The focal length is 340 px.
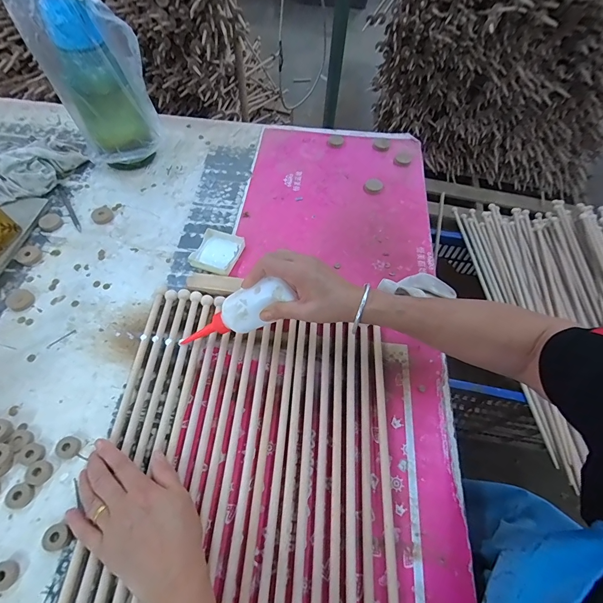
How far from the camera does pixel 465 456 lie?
1012mm

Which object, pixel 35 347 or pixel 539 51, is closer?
pixel 35 347

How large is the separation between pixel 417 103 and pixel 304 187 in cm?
103.3

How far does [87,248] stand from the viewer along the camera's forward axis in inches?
22.83

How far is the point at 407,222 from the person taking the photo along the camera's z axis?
24.63 inches

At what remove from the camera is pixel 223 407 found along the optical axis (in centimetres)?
44.8

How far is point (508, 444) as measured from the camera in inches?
40.00

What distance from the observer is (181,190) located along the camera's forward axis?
0.66 meters

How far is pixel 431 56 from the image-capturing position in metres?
1.20

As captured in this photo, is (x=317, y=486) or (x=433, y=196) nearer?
(x=317, y=486)

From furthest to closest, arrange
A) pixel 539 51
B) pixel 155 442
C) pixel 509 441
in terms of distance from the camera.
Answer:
1. pixel 539 51
2. pixel 509 441
3. pixel 155 442

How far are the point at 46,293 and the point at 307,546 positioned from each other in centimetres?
52.2

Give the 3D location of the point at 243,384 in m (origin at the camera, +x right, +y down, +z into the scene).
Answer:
(-0.079, 0.114, 0.464)

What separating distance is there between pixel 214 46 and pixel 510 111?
3.623 feet

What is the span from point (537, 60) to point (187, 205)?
1.30 m

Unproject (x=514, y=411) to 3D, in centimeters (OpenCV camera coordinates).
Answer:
(50.6, 26.2, 80.4)

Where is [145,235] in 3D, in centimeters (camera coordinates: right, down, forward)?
(-27.7, -11.7, 59.9)

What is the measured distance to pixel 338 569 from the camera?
36.0 cm

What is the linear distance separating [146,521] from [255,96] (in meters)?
1.68

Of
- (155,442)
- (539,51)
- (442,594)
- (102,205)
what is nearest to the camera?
(442,594)

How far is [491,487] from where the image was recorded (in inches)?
17.95

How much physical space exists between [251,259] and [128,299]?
204 mm

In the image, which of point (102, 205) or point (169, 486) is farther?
point (102, 205)
